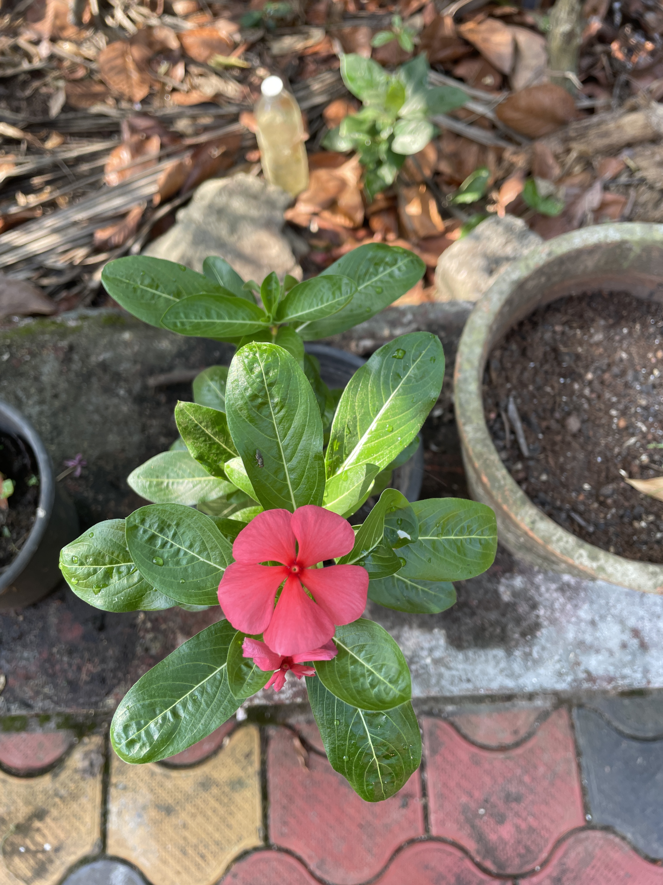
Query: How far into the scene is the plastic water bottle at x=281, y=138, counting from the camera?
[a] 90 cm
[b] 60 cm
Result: a
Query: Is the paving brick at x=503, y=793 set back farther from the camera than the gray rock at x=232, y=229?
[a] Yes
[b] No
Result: b
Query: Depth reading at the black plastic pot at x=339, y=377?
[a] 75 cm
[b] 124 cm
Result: a
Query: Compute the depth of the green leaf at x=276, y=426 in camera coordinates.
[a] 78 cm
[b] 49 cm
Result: b
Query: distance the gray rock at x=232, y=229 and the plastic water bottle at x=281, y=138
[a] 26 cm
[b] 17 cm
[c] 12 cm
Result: c
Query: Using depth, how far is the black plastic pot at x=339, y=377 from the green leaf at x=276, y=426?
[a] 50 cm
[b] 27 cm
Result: b
